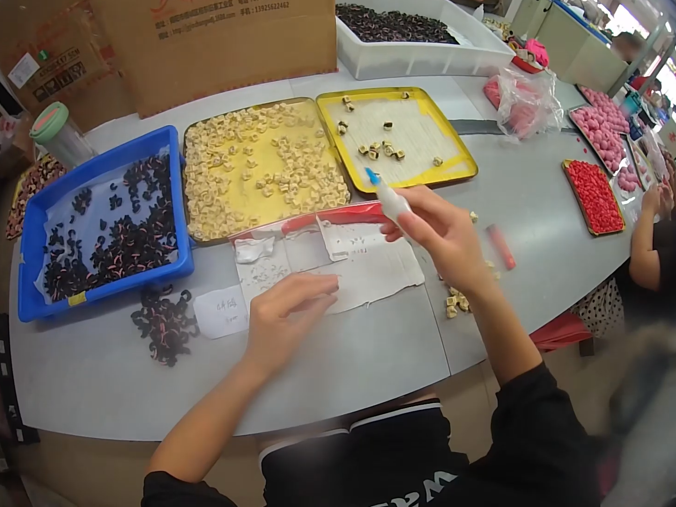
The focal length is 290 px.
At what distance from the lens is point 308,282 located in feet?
0.967

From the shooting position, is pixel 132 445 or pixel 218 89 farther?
pixel 218 89

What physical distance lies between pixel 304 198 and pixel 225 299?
176mm

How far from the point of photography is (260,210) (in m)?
0.388

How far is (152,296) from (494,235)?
529mm

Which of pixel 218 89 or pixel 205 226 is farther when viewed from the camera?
pixel 218 89

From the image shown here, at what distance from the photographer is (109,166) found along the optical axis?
1.165 feet

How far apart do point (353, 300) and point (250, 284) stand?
0.446 ft

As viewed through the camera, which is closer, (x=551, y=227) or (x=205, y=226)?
(x=205, y=226)

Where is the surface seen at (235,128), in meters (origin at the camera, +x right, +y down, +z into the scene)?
(-0.168, -0.209, 0.422)

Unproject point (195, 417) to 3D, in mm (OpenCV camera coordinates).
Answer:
(-158, 188, 254)

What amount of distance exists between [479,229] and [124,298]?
0.552 m

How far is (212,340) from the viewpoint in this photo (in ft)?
1.064

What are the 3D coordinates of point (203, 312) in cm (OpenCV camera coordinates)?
(-16.9, 7.5, 32.7)

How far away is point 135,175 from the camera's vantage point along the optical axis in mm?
373

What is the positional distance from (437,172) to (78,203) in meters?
0.629

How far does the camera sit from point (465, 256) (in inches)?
9.77

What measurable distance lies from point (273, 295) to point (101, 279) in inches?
10.69

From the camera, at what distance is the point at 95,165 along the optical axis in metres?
0.341

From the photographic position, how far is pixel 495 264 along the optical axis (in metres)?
0.395

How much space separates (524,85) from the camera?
0.487m
